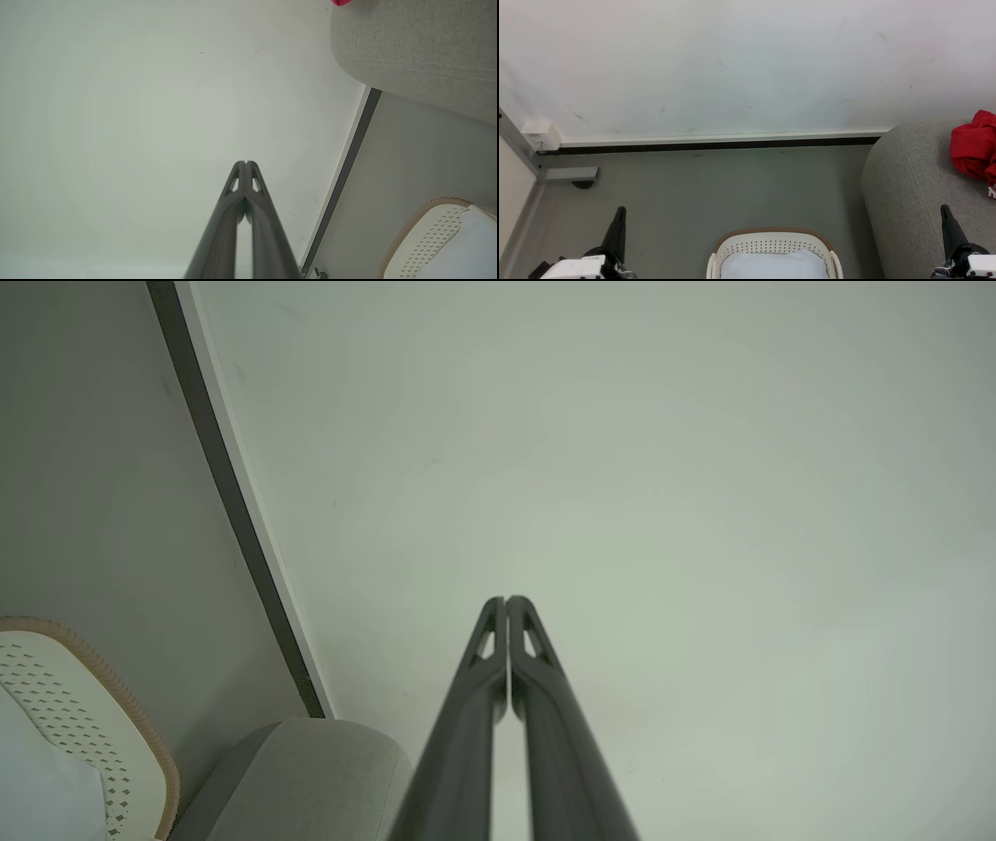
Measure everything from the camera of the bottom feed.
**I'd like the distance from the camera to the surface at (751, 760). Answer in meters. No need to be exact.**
Roughly 1.02 meters.

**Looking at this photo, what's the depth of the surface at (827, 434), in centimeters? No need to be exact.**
Looks like 56 centimeters.

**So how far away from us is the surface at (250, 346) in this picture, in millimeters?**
Around 527 millimeters.

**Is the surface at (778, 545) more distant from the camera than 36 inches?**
No

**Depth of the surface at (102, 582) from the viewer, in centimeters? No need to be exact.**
45 centimeters, roughly.

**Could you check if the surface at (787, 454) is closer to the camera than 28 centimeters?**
No

